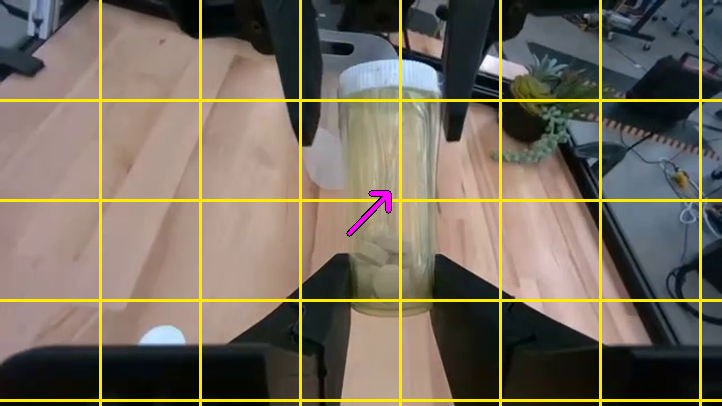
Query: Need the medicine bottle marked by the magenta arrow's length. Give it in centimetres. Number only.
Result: 6.4
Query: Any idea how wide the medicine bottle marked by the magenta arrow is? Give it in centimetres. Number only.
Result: 2.3
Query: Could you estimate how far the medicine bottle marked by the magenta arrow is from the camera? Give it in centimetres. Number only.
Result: 9.2
